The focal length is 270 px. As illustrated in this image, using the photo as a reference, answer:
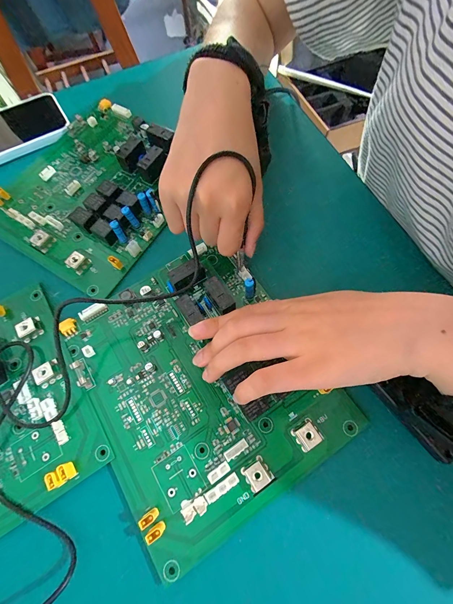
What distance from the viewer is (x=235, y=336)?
184mm

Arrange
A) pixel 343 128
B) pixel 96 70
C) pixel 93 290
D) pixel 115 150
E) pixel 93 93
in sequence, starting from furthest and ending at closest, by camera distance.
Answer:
pixel 96 70 > pixel 343 128 > pixel 93 93 > pixel 115 150 > pixel 93 290

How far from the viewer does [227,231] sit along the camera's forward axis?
0.690 feet

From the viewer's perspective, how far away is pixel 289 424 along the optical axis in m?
0.206

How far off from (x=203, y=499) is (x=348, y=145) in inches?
29.45

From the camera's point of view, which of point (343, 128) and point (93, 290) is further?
point (343, 128)

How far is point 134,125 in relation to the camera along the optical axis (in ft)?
1.033

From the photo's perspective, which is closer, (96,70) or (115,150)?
(115,150)

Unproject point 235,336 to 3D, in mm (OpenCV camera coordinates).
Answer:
(6, 23, 184)

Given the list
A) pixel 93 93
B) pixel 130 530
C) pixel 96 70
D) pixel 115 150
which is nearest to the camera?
pixel 130 530

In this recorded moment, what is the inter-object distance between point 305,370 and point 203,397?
0.294 ft

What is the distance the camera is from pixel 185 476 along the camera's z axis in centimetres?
19.5

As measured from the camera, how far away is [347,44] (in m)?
0.255

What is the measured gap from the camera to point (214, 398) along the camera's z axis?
21.4 centimetres

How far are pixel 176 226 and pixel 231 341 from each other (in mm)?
110

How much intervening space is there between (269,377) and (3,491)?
208mm

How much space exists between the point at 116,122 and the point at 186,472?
37.1cm

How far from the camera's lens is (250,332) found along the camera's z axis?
0.596ft

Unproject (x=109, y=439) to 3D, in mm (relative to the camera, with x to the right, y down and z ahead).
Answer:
(-88, 103, 205)

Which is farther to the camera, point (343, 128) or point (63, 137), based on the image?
point (343, 128)

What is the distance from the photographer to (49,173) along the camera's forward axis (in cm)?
29.3

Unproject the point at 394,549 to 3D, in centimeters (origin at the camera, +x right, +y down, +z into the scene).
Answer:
(11.6, 17.1, 18.9)

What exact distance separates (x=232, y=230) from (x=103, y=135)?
22.8 cm
